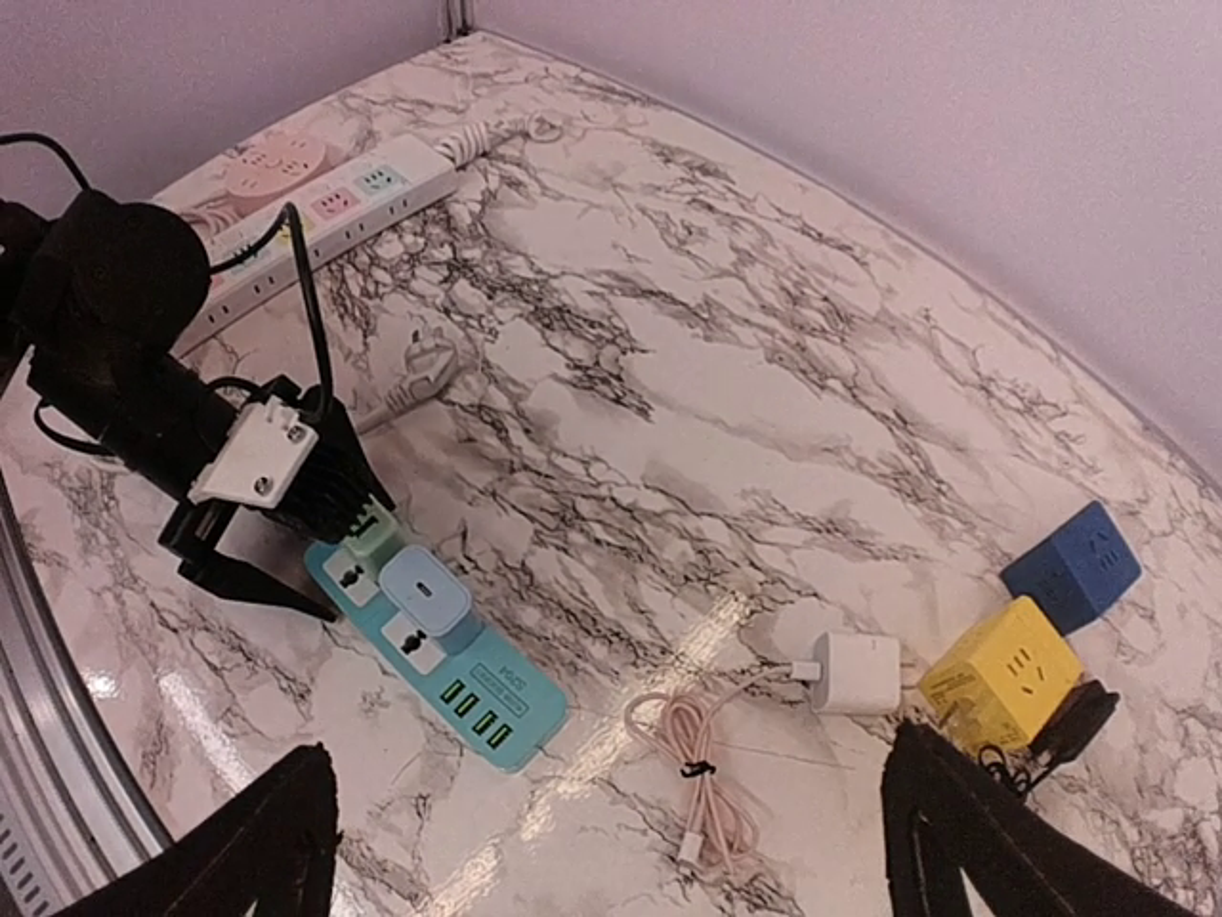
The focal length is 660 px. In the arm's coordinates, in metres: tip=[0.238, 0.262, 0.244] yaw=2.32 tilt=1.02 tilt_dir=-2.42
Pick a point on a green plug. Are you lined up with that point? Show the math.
Green plug: pixel (384, 539)
Where the gripper would land, going straight down: (578, 815)
Offset right in the picture ≈ -0.090 m
Offset up in the picture ≈ 0.115 m
Picture right, in the arm's axes = (cos(yaw), sin(yaw)) = (cos(2.32), sin(2.32)) = (-0.681, 0.732)
Picture up, in the arm's axes = (-sin(yaw), cos(yaw)) = (-0.732, -0.681)
Move = offset right · picture right + offset up · picture up = -0.090 · (-0.681, 0.732) + 0.115 · (-0.732, -0.681) = (-0.023, -0.144) m
Goal = tip + move = (0.238, 0.262) + (-0.023, -0.144) = (0.215, 0.118) m
Length of the move = √((-0.023)² + (-0.144)²) = 0.146 m
Lined up (within 0.02 m)? 0.146 ≥ 0.02, so no
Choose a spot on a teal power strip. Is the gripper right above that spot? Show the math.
Teal power strip: pixel (478, 698)
Where the gripper would land, going straight down: (578, 815)
Offset right in the picture ≈ -0.048 m
Offset up in the picture ≈ 0.054 m
Picture right, in the arm's axes = (cos(yaw), sin(yaw)) = (cos(2.32), sin(2.32)) = (-0.681, 0.732)
Picture up, in the arm's axes = (-sin(yaw), cos(yaw)) = (-0.732, -0.681)
Move = offset right · picture right + offset up · picture up = -0.048 · (-0.681, 0.732) + 0.054 · (-0.732, -0.681) = (-0.007, -0.072) m
Goal = tip + move = (0.238, 0.262) + (-0.007, -0.072) = (0.231, 0.190) m
Length of the move = √((-0.007)² + (-0.072)²) = 0.072 m
Lined up (within 0.02 m)? 0.072 ≥ 0.02, so no
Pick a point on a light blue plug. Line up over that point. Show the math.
Light blue plug: pixel (424, 593)
Where the gripper would land, going straight down: (578, 815)
Offset right in the picture ≈ -0.068 m
Offset up in the picture ≈ 0.091 m
Picture right, in the arm's axes = (cos(yaw), sin(yaw)) = (cos(2.32), sin(2.32)) = (-0.681, 0.732)
Picture up, in the arm's axes = (-sin(yaw), cos(yaw)) = (-0.732, -0.681)
Move = offset right · picture right + offset up · picture up = -0.068 · (-0.681, 0.732) + 0.091 · (-0.732, -0.681) = (-0.020, -0.112) m
Goal = tip + move = (0.238, 0.262) + (-0.020, -0.112) = (0.218, 0.150) m
Length of the move = √((-0.020)² + (-0.112)²) = 0.114 m
Lined up already (within 0.02 m)? 0.114 ≥ 0.02, so no
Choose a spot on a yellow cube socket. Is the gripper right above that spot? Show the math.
Yellow cube socket: pixel (1003, 669)
Where the gripper would land, going straight down: (578, 815)
Offset right in the picture ≈ 0.213 m
Offset up in the picture ≈ 0.048 m
Picture right, in the arm's axes = (cos(yaw), sin(yaw)) = (cos(2.32), sin(2.32)) = (-0.681, 0.732)
Picture up, in the arm's axes = (-sin(yaw), cos(yaw)) = (-0.732, -0.681)
Move = offset right · picture right + offset up · picture up = 0.213 · (-0.681, 0.732) + 0.048 · (-0.732, -0.681) = (-0.180, 0.123) m
Goal = tip + move = (0.238, 0.262) + (-0.180, 0.123) = (0.058, 0.385) m
Length of the move = √((-0.180)² + 0.123²) = 0.218 m
Lined up (within 0.02 m)? 0.218 ≥ 0.02, so no
